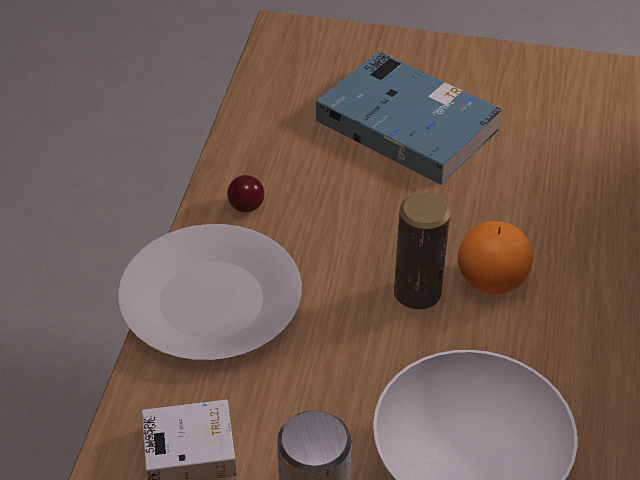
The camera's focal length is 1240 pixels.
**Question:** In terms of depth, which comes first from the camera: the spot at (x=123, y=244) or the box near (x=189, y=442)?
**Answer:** the box near (x=189, y=442)

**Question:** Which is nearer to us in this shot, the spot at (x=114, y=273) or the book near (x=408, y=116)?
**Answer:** the book near (x=408, y=116)

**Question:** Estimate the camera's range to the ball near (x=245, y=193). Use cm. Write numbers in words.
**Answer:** one hundred forty-four centimetres

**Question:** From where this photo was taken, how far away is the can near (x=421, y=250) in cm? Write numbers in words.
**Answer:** one hundred twenty-nine centimetres

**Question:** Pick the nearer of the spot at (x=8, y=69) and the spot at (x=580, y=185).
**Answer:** the spot at (x=580, y=185)

